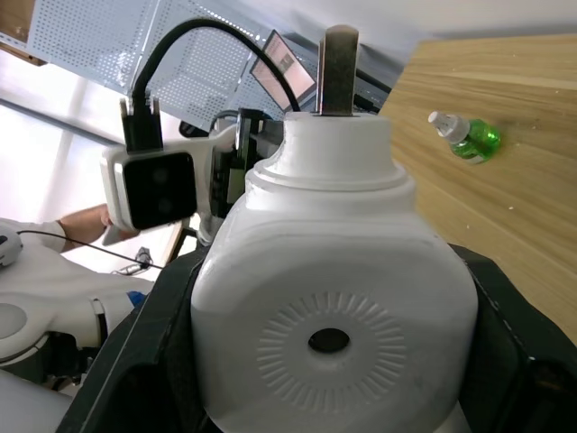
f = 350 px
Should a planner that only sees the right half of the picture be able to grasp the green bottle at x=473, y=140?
Yes
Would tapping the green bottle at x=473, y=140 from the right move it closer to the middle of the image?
Yes
